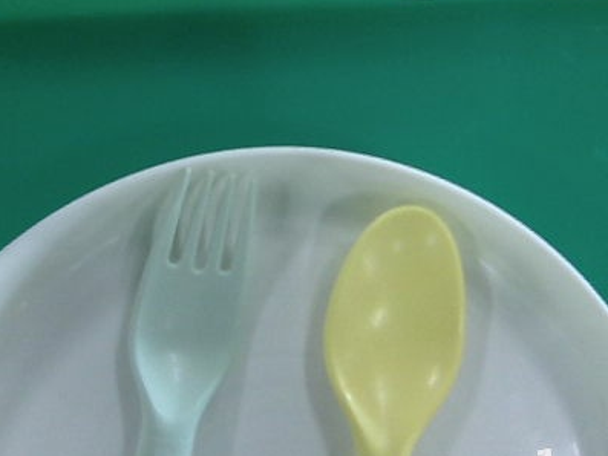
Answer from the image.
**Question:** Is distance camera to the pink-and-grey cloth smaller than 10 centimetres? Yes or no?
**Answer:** Pink-and-grey cloth not found

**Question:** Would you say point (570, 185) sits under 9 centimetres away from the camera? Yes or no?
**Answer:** No

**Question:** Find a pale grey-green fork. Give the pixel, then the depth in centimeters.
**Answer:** (187, 319), 17 centimetres

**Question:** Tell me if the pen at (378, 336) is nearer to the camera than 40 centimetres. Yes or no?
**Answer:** Pen not found

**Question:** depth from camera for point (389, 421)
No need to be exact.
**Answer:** 17 centimetres

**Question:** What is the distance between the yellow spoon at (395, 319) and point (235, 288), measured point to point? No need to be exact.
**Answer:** 4 centimetres

